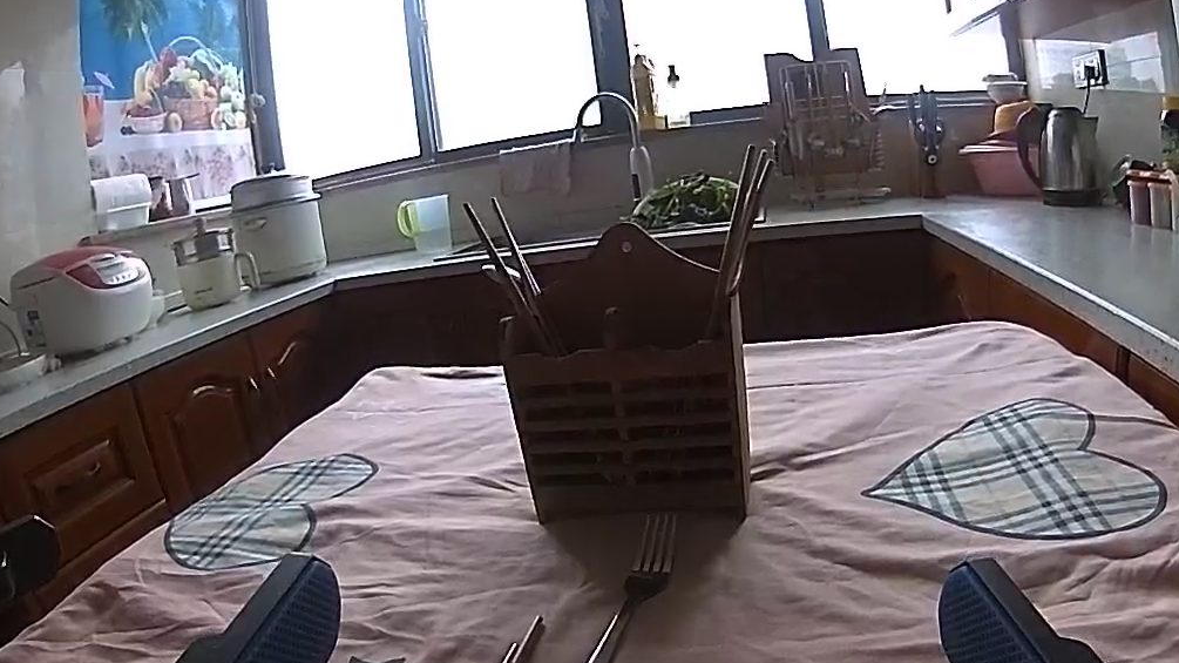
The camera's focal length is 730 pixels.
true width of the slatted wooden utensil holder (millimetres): 149
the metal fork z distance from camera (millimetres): 394
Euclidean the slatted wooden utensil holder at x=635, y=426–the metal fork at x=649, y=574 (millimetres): 95
